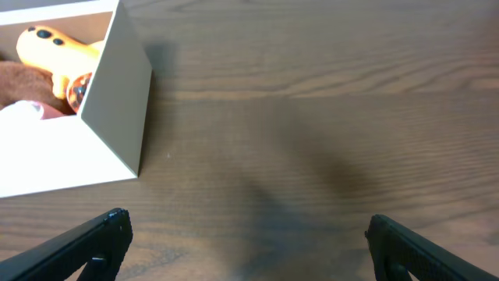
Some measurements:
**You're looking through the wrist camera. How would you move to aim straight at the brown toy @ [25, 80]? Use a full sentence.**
You point straight at the brown toy @ [25, 80] after moving 22.9 centimeters to the left and 1.9 centimeters up.

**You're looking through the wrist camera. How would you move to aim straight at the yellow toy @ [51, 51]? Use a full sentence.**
You point straight at the yellow toy @ [51, 51] after moving 22.0 centimeters to the left and 4.4 centimeters up.

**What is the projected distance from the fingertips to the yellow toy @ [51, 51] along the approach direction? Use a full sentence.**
Along the tool axis, the yellow toy @ [51, 51] sits beyond the tool tip by 22.1 centimeters.

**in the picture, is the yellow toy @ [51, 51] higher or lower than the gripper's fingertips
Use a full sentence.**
In the picture, the yellow toy @ [51, 51] appears higher than the gripper's fingertips.

